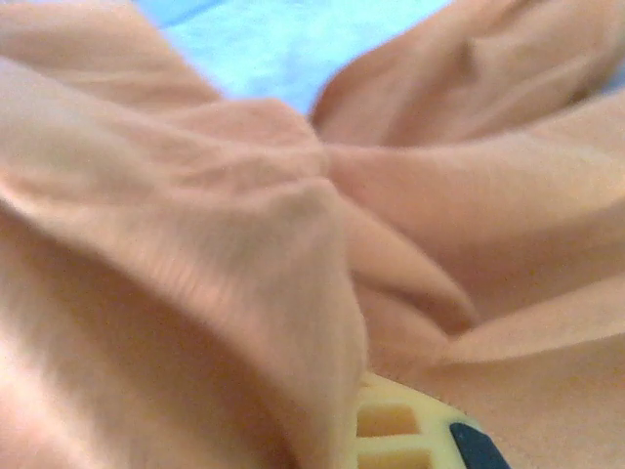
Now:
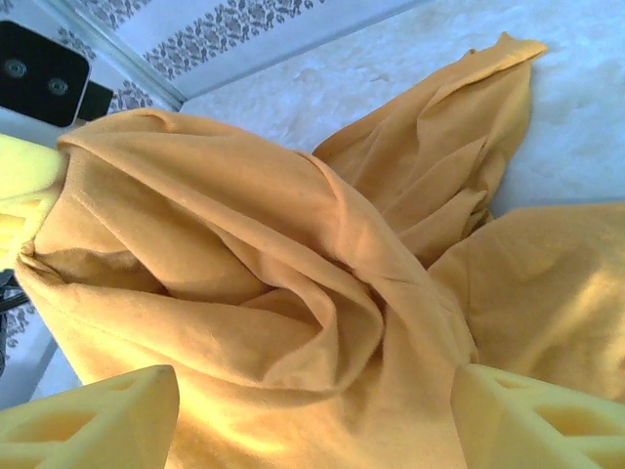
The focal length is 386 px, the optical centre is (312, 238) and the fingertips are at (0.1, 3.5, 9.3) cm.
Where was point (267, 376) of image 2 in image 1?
out of view
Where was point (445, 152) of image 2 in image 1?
[519, 79]
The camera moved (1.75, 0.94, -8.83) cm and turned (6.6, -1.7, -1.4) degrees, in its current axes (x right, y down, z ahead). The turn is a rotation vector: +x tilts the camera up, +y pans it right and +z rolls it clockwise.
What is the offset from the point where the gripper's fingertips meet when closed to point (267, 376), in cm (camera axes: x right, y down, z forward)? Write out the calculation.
In image 1: out of view, so can't triangulate
Depth by eye: about 14.6 cm
Right of the camera = (x - centre x) * depth / focal length = (267 - 312) * 14.6 / 386 = -1.7 cm
Down from the camera = (y - centre y) * depth / focal length = (376 - 238) * 14.6 / 386 = 5.2 cm
From the fingertips = (right, down, depth) - fingertips = (-1.7, 5.2, 14.6) - (0.1, 3.5, 9.3) = (-1.8, 1.7, 5.3) cm
If I closed now, would that point be between the fingertips? no
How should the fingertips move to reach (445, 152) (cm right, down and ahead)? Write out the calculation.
In image 1: (519, 79)
Lens distortion: small
Without the rotation = (519, 79) rotated by (-6.6, 1.7, 1.4) degrees = (529, 132)
Parallax in x = 529 - 445 = 84 px
Pixels from centre = 529 - 312 = 217 px
Depth = (focal length * move right - pixels from centre * move ahead) / parallax = (386 * 1.75 - 217 * (-8.83)) / 84 = (675.5 - (-1916.11)) / 84 = 2591.61 / 84 = 30.9 cm
Right of the camera = (x - centre x) * depth / focal length = (445 - 312) * 30.9 / 386 = 10.6 cm
Down from the camera = (y - centre y) * depth / focal length = (152 - 238) * 30.9 / 386 = -6.9 cm
From the fingertips = (right, down, depth) - fingertips = (10.6, -6.9, 30.9) - (0.1, 3.5, 9.3) = (10.5, -10.4, 21.6) cm
If I closed now, would that point be between the fingertips? no
